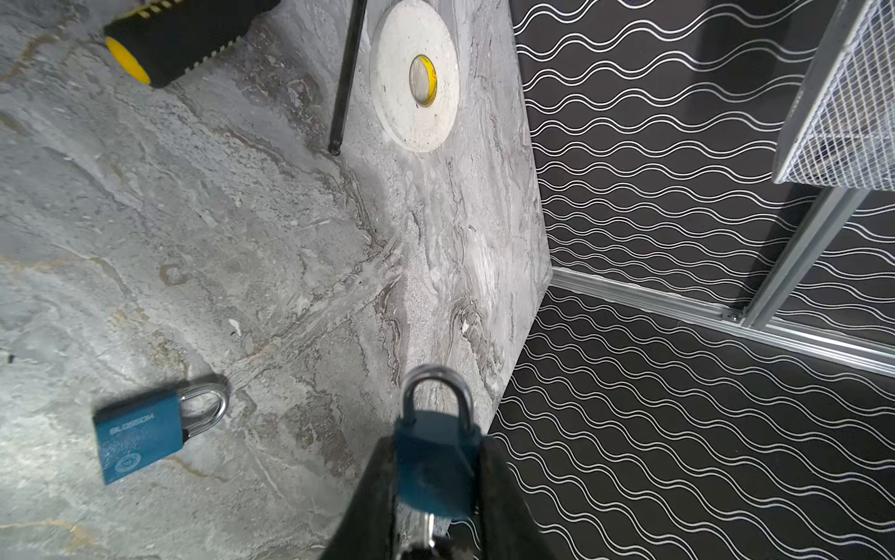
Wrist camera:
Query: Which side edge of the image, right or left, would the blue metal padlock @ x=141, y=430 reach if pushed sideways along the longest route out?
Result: Right.
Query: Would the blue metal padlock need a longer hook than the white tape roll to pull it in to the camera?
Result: No.
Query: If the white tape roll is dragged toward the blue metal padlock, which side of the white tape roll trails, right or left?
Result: Right.
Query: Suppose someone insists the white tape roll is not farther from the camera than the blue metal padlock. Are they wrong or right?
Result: Wrong.
